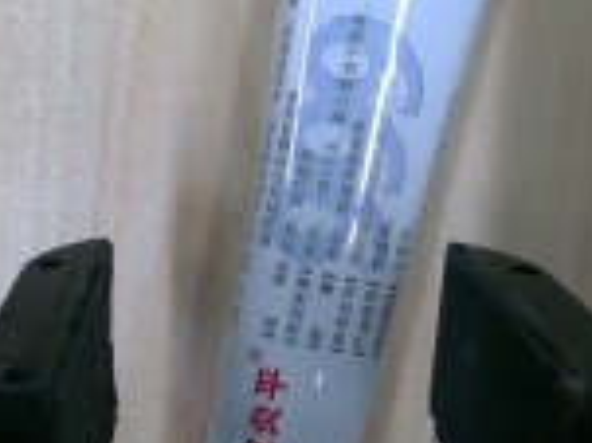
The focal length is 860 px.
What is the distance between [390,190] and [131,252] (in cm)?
4.2

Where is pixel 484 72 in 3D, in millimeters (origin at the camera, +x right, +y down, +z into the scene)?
(26, -21, 127)

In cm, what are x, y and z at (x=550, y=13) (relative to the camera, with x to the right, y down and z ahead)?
(3.5, -2.9, 12.6)

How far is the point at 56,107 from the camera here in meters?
0.126

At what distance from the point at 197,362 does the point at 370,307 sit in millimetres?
33

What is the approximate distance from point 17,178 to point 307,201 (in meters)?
0.047

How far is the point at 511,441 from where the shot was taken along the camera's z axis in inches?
3.28

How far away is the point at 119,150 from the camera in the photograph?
12.8 cm

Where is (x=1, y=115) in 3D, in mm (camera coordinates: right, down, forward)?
(-45, -16, 126)

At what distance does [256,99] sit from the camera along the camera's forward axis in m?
0.127

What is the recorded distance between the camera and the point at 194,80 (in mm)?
126

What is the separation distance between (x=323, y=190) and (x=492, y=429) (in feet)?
0.125

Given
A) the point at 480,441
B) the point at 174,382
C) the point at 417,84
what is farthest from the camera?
the point at 174,382

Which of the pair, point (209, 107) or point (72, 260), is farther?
point (209, 107)

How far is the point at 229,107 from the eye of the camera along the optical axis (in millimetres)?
127

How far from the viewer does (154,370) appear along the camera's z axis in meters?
0.133

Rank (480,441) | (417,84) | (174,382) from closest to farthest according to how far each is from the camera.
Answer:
(480,441) → (417,84) → (174,382)

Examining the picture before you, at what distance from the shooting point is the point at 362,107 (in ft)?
0.363

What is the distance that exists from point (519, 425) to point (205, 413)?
2.53 inches

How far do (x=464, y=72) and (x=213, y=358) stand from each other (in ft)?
0.185

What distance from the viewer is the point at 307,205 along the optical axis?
11.2cm

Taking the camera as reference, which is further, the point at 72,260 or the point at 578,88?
the point at 578,88
